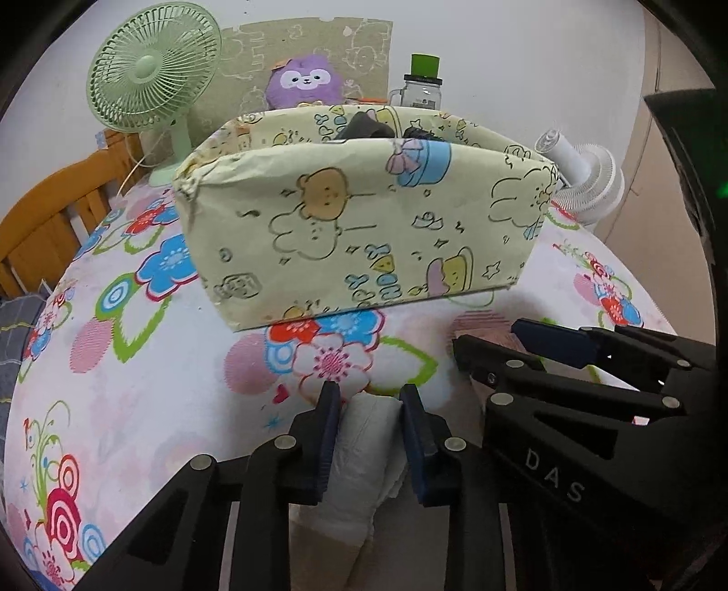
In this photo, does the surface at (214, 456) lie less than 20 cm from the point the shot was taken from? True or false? true
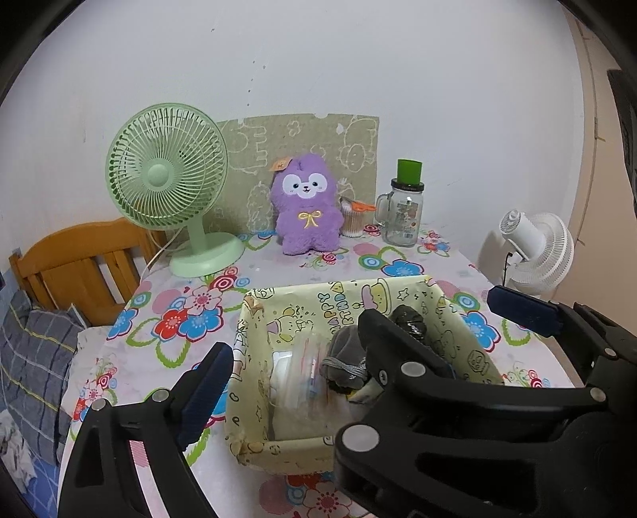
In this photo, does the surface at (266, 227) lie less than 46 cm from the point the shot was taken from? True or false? false
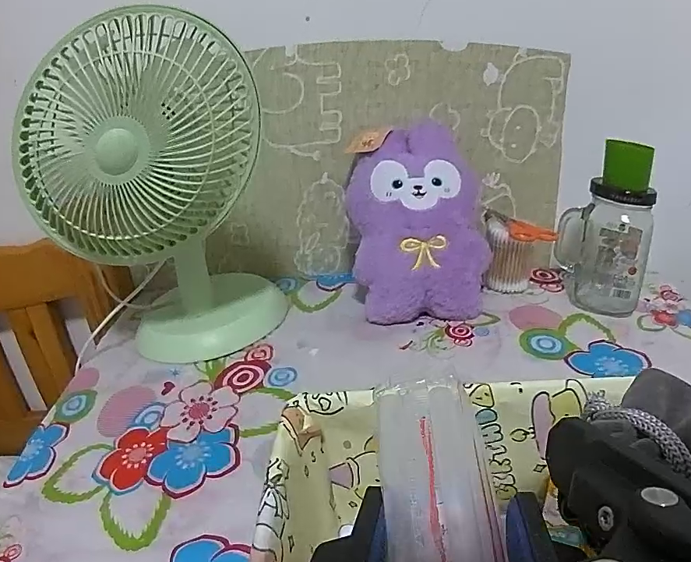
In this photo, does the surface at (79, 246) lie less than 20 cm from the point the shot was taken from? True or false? false
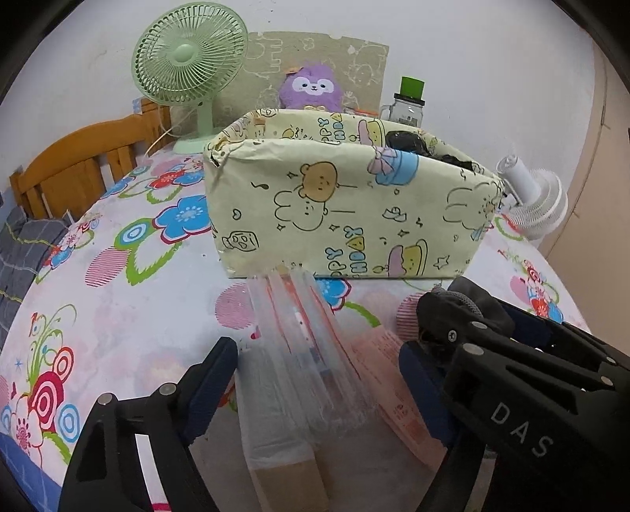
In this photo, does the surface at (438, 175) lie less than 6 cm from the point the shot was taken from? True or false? false
